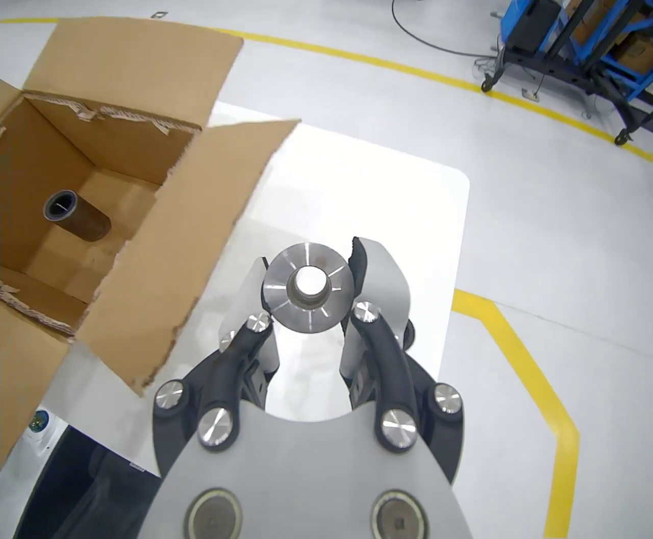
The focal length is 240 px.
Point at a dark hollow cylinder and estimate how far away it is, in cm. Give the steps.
Location: (64, 208)
Edges: (69, 232), (86, 201)
Size in the image = sqrt((86 - 69)^2 + (232 - 201)^2) = 35 px
True size ≈ 5.1 cm
Depth = focal length * true size / size in the image = 240 * 5.1 / 35 = 35.0 cm
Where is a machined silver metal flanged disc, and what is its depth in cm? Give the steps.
Location: (309, 281)
Edges: (290, 247), (328, 329)
Size in the image = sqrt((328 - 290)^2 + (329 - 247)^2) = 90 px
True size ≈ 3.7 cm
Depth = focal length * true size / size in the image = 240 * 3.7 / 90 = 9.9 cm
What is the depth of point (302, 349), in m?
0.333
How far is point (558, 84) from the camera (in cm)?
155.7
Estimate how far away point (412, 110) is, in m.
1.384
